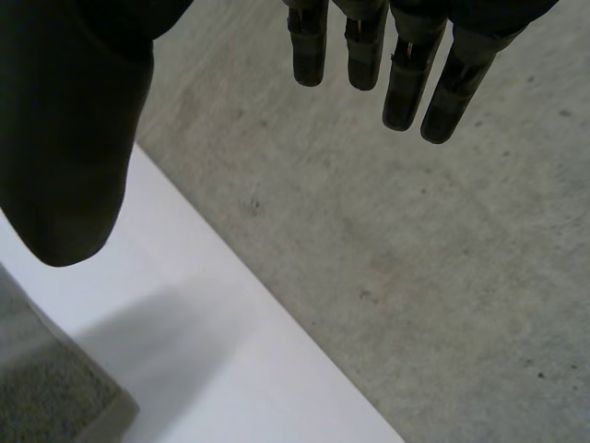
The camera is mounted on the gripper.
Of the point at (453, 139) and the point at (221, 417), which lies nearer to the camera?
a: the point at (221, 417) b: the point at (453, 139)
a: the point at (221, 417)

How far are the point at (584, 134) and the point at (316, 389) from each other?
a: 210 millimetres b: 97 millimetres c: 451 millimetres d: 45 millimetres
c: 451 millimetres

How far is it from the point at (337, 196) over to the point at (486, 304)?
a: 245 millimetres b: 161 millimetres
a: 245 millimetres

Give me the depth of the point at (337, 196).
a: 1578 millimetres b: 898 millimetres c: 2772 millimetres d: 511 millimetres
d: 511 millimetres

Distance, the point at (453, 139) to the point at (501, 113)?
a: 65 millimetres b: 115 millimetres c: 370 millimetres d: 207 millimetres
a: 65 millimetres

